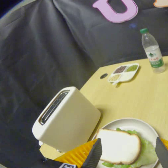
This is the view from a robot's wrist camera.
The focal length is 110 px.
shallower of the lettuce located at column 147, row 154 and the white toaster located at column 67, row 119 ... The lettuce
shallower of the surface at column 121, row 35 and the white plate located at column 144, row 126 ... The white plate located at column 144, row 126
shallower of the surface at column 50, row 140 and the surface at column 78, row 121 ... The surface at column 50, row 140
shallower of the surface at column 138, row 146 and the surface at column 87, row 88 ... The surface at column 138, row 146
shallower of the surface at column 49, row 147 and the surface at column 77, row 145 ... The surface at column 77, row 145
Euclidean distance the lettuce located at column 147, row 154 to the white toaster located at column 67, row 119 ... 0.235 m
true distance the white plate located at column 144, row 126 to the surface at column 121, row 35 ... 0.659 m
